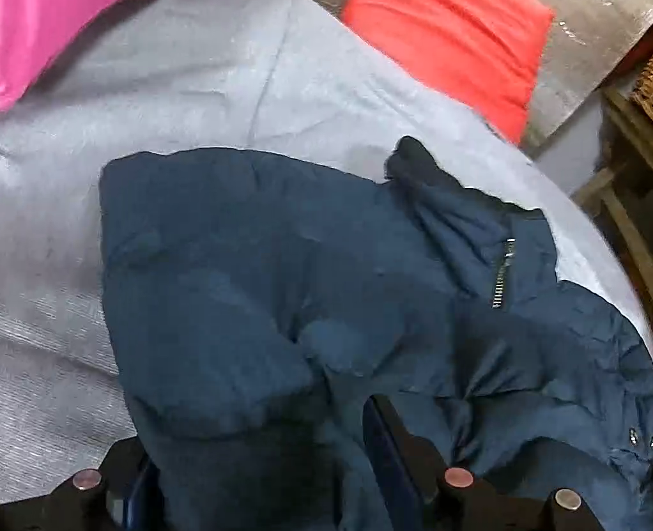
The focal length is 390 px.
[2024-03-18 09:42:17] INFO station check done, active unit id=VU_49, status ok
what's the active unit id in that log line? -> VU_49
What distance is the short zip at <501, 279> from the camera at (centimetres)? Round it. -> 24 cm
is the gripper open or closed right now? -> it's open
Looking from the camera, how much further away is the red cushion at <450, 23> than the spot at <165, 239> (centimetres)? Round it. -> 39 cm
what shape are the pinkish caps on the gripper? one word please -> round
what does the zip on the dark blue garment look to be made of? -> metal
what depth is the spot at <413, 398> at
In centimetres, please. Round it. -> 15 cm
